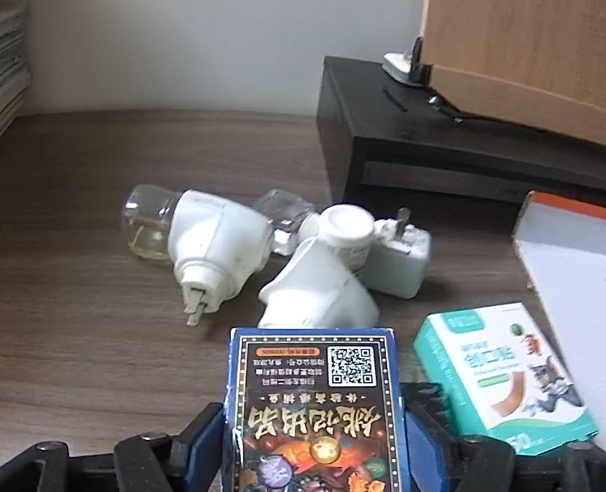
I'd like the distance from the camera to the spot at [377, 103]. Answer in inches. The camera is 14.7 in from the spot at [377, 103].
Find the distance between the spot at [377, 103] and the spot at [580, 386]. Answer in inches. Straight line: 10.4 in.
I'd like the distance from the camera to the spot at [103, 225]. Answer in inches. I'd estimate 13.1 in.
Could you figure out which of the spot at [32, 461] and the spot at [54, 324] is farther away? It would be the spot at [54, 324].
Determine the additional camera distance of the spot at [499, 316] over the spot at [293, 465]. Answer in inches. Approximately 5.4 in.
